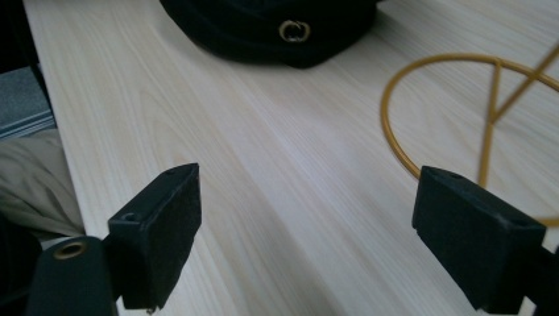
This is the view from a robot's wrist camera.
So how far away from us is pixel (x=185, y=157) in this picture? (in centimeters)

20.9 cm

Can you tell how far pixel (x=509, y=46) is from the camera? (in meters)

0.266 m

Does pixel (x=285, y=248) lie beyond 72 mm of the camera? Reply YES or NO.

YES

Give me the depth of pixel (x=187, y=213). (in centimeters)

8.5 cm

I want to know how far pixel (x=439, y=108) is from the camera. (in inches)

8.9 in

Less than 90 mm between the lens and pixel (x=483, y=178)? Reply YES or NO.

NO

